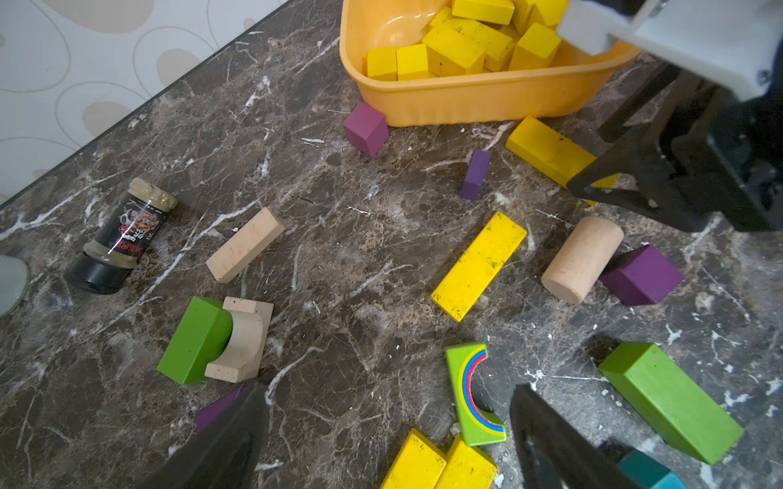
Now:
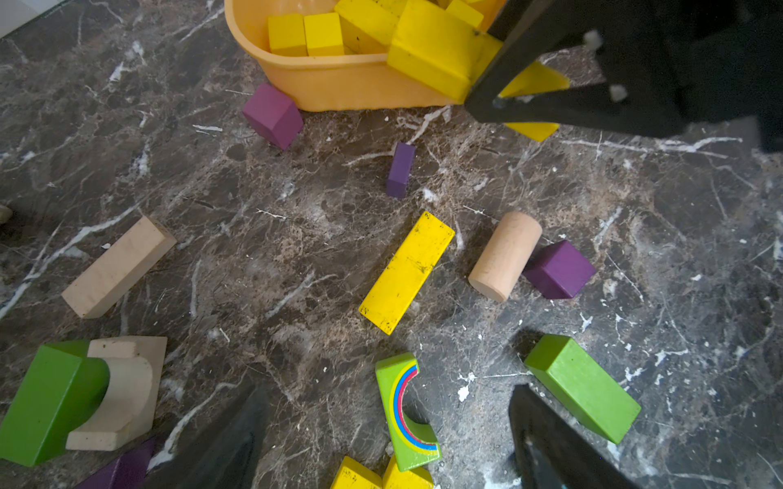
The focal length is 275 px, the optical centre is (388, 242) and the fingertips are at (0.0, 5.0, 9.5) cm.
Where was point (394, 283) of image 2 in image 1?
[465, 275]
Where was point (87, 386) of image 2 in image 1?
[219, 332]
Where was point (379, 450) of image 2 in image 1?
[444, 428]
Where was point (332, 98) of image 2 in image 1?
[417, 114]
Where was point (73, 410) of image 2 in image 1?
[209, 349]
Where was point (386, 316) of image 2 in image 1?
[457, 304]
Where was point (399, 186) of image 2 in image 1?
[475, 187]
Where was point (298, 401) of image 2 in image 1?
[373, 371]
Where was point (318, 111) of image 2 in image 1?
[402, 126]
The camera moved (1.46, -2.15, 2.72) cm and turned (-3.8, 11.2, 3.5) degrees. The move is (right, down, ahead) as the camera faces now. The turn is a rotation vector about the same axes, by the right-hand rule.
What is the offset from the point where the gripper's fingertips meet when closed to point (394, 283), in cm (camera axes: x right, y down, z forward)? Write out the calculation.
In image 1: (465, 275)
Lens distortion: small
With the camera's turn undone = (465, 275) rotated by (3.8, -11.2, -3.5) degrees = (410, 253)
Shift in y = 253 - 283 = -30 px
Pixels from centre = 253 - 242 = 11 px
Depth = (focal length * move down - pixels from centre * move ahead) / shift = (275 * (-2.15) - 11 * 2.72) / (-30) = (-591.25 - 29.92) / (-30) = -621.17 / (-30) = 20.7 cm
Right of the camera: about 0.4 cm
Down from the camera: about 2.8 cm
Offset = (right, down, depth) - fingertips = (0.4, 2.8, 20.7) - (0.0, 5.0, 9.5) = (0.4, -2.2, 11.2) cm
Is that point where the fingertips would close? no
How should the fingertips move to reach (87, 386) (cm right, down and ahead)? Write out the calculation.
In image 1: (219, 332)
Lens distortion: small
With the camera's turn undone = (219, 332) rotated by (3.8, -11.2, -3.5) degrees = (145, 338)
Shift in x = 145 - 87 = 58 px
Pixels from centre = 145 - 388 = -243 px
Depth = (focal length * move right - pixels from centre * move ahead) / shift = (275 * 1.46 - (-243) * 2.72) / 58 = (401.5 - (-660.96)) / 58 = 1062.46 / 58 = 18.3 cm
Right of the camera: about -20.1 cm
Down from the camera: about 9.0 cm
Offset = (right, down, depth) - fingertips = (-20.1, 9.0, 18.3) - (0.0, 5.0, 9.5) = (-20.1, 4.0, 8.8) cm
Is that point where the fingertips would close? no
